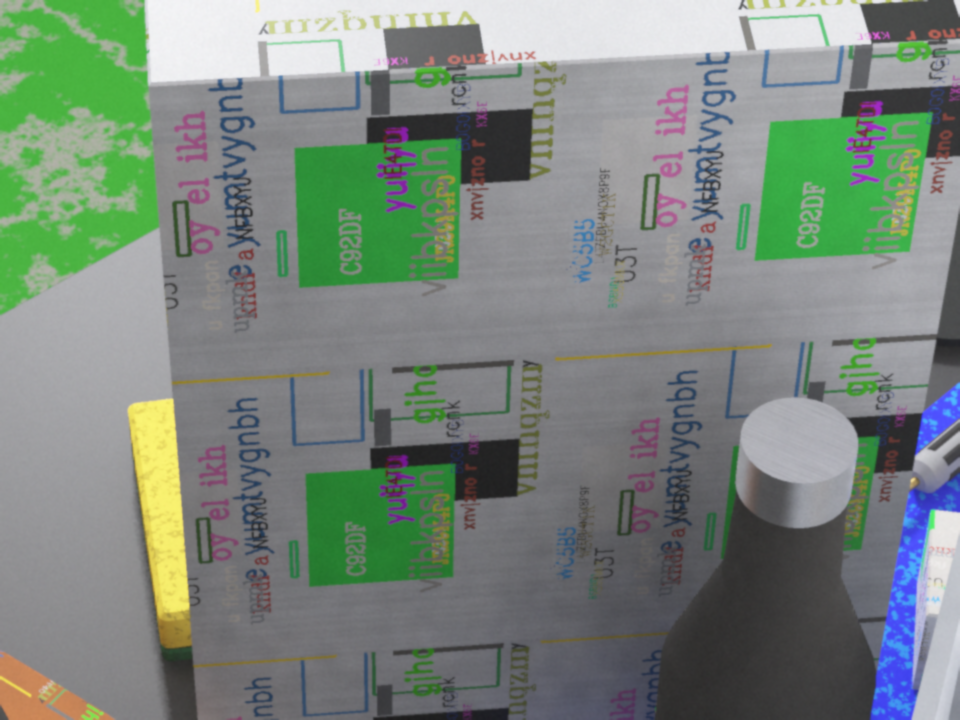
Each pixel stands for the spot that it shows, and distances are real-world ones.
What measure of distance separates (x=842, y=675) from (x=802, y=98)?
0.158 m

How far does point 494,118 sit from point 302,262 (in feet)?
0.224

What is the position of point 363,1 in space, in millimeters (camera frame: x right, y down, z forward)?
(-30, -92, 778)

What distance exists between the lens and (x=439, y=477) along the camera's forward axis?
0.868 meters

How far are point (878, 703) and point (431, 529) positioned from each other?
0.670 feet

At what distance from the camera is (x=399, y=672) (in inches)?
36.57

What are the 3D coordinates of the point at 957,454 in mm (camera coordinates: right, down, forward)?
(168, 33, 1072)

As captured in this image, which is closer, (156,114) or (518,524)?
(156,114)

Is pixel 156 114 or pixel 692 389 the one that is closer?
pixel 156 114

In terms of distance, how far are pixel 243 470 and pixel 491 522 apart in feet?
0.252

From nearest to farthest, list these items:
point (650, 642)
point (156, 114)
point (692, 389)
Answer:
1. point (156, 114)
2. point (692, 389)
3. point (650, 642)

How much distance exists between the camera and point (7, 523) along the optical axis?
1062 mm

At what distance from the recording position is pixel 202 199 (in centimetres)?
78.2

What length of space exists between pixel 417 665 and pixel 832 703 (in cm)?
15.7

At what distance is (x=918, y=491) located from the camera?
1077 millimetres

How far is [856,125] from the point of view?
2.584 ft

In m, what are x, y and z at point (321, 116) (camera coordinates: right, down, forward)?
(-0.040, -0.061, 0.767)

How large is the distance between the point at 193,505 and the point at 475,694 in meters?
0.126

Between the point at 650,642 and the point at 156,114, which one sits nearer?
the point at 156,114

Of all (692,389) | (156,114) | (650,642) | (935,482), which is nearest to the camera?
(156,114)

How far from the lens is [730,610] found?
81.0 cm

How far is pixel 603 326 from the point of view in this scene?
83.1cm

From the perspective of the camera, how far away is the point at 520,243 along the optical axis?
2.642 ft
